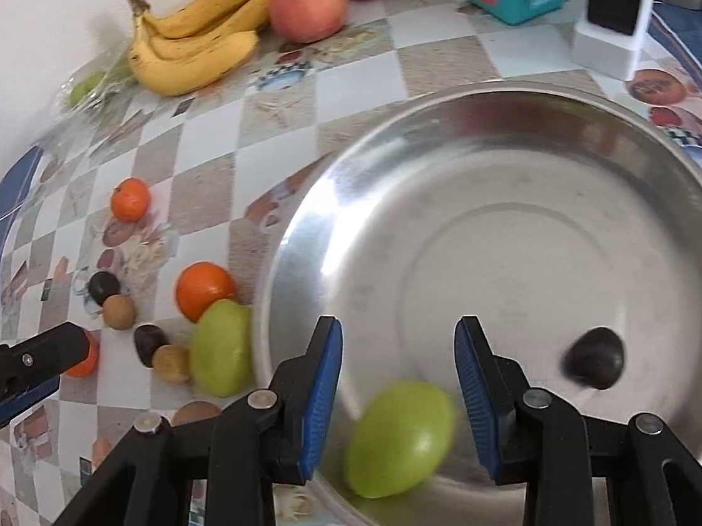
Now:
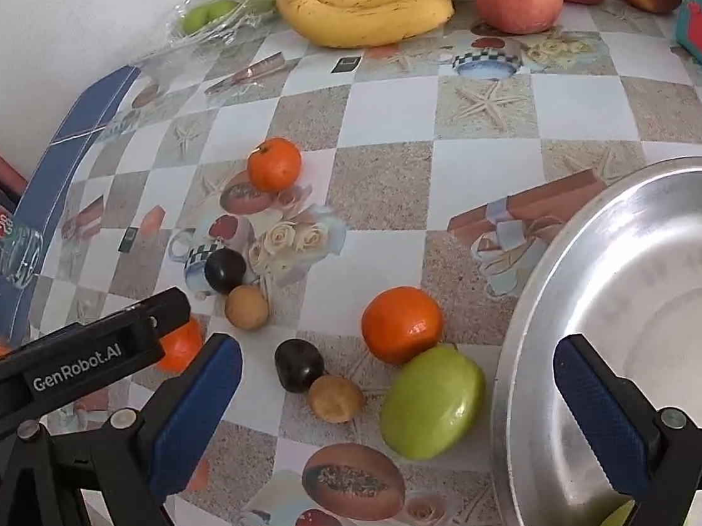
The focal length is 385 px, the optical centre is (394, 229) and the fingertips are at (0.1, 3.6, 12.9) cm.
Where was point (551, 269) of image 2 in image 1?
[290, 222]
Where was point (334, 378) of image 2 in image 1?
[169, 346]
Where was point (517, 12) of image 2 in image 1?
[301, 24]
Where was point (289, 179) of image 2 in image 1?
[140, 208]
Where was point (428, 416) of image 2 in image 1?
[210, 355]
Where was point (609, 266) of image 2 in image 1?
[363, 209]
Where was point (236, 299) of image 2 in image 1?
[108, 308]
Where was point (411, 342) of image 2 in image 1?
[200, 302]
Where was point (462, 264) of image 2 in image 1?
[254, 240]
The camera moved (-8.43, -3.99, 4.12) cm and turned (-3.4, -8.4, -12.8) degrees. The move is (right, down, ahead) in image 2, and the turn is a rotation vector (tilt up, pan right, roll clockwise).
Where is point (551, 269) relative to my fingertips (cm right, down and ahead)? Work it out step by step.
In image 1: (290, 222)
Lens distortion: too large to triangulate
Depth by eye ≈ 14.8 cm
Right of the camera ≈ 6.4 cm
Down from the camera ≈ 1.7 cm
Offset = (right, down, depth) - fingertips = (6.4, 1.7, 14.8) - (0.1, 3.6, 12.9) = (6.3, -1.9, 1.9) cm
Between the fingers? no
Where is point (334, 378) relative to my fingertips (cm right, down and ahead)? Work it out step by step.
In image 1: (169, 346)
Lens distortion: too large to triangulate
Depth by eye ≈ 16.4 cm
Right of the camera ≈ -2.7 cm
Down from the camera ≈ 6.8 cm
Offset = (right, down, depth) - fingertips = (-2.7, 6.8, 16.4) - (0.1, 3.6, 12.9) = (-2.8, 3.2, 3.5) cm
Between the fingers? no
